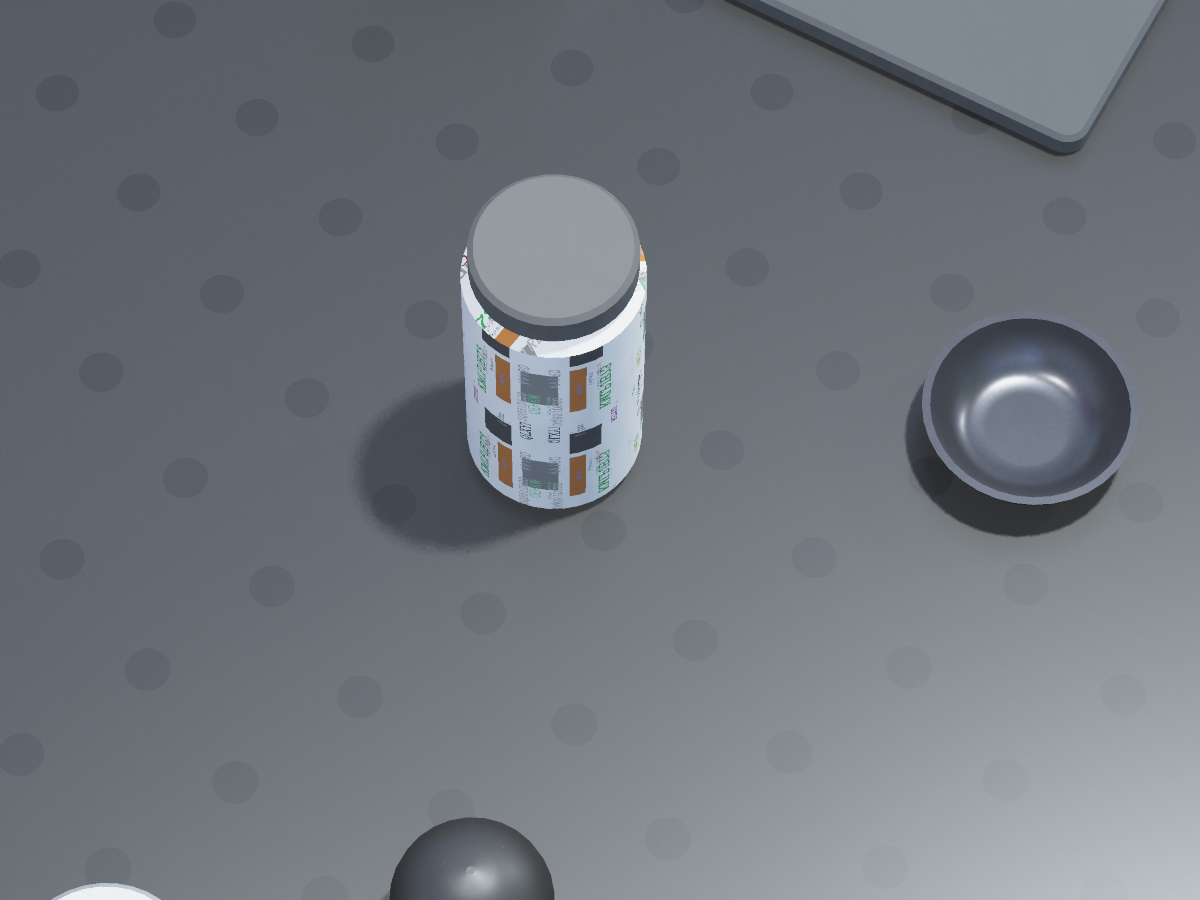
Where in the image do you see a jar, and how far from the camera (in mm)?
[554, 341], 1542 mm

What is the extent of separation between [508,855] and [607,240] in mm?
211

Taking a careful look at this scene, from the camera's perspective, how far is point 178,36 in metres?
1.745

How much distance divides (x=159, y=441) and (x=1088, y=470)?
34.0cm

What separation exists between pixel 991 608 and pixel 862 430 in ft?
0.278

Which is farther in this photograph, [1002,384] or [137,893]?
[1002,384]

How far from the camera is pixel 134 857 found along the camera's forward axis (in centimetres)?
159.5

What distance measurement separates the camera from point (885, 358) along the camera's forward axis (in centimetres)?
168.5

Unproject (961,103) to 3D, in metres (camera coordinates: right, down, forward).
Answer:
(0.138, -0.132, 1.729)

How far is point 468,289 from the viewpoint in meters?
1.553

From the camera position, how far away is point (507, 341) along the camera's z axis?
1.545 metres

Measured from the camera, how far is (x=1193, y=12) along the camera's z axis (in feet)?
5.751

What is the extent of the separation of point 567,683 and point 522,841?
0.092 metres

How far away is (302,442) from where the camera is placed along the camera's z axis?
166.8 centimetres

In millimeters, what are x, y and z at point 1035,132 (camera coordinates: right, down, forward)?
(165, -120, 1719)

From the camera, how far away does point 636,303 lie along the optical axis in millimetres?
1551

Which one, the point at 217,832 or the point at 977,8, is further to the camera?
the point at 977,8
